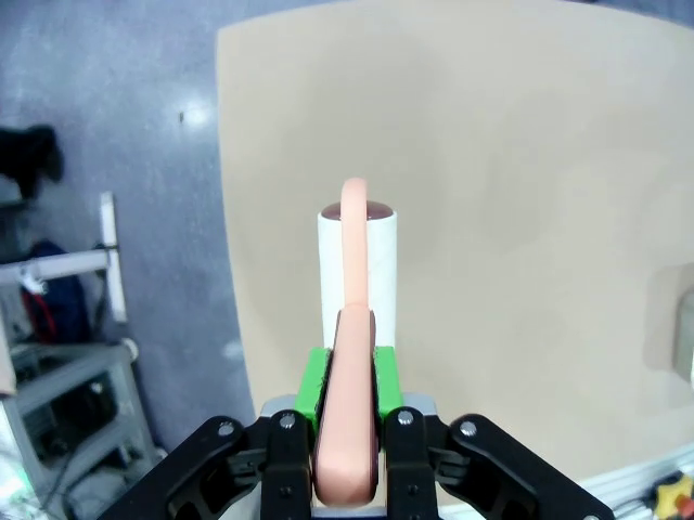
### how about the spot at pixel (438, 434), is it farther than 20 cm from the camera
Reply YES or NO.
NO.

### Please estimate how far the spot at pixel (188, 67) lies from the spot at pixel (498, 182).
129.6 cm.

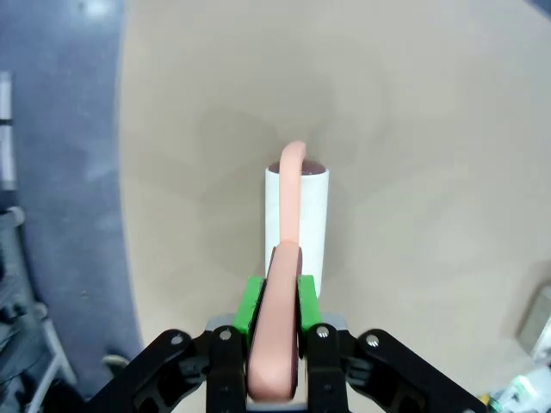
### how about the spot at pixel (131, 62), is it farther than 9 cm from the camera
Reply YES or NO.
YES.

### Please estimate how far the spot at pixel (131, 62) lies from the spot at pixel (282, 348).
21.7 cm.

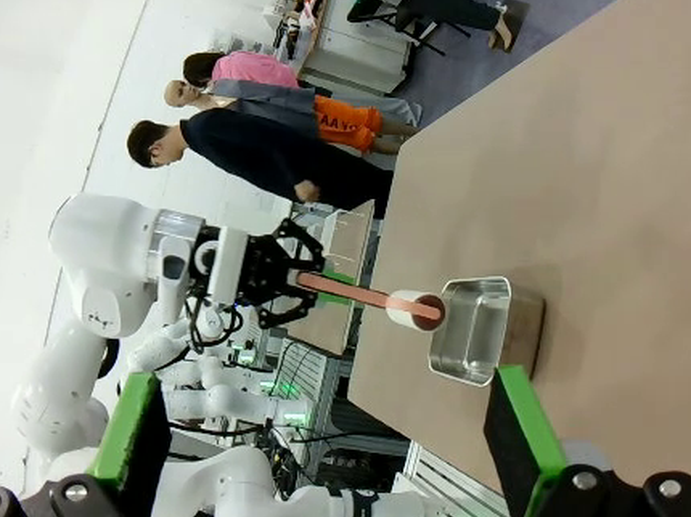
### how about the spot at pixel (235, 69), is it farther than 800 cm from the camera
Reply YES or NO.
NO.

### Please estimate how far the spot at pixel (444, 182) lies from the spot at pixel (235, 69).
259.7 cm.

